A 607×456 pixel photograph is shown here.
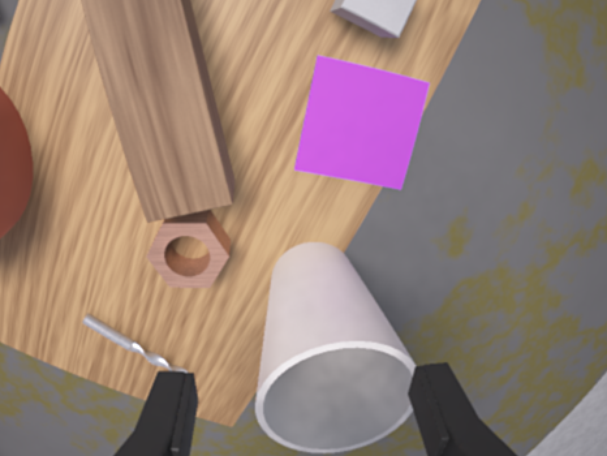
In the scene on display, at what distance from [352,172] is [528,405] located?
295 millimetres

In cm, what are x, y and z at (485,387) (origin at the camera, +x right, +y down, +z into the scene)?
(15.5, 13.1, 32.0)

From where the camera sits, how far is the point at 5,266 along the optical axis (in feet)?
0.748

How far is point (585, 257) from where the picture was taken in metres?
0.275

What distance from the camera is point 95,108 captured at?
197mm

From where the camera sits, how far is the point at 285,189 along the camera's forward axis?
0.750 ft

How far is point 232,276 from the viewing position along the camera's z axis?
248mm

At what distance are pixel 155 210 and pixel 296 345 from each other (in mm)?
90

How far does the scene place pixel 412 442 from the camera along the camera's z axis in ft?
1.116

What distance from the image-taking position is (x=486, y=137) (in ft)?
0.749

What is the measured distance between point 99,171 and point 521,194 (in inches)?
9.87

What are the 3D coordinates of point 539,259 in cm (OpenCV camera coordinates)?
(16.7, 2.1, 27.0)

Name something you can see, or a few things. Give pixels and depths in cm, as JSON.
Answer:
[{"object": "tile", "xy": [360, 123], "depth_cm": 21.5}, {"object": "block", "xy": [156, 76], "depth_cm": 16.3}, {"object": "cup", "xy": [335, 381], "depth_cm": 21.2}, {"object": "nut", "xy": [184, 266], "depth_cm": 23.0}]

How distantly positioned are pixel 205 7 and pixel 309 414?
0.203 metres

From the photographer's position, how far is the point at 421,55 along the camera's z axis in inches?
8.08
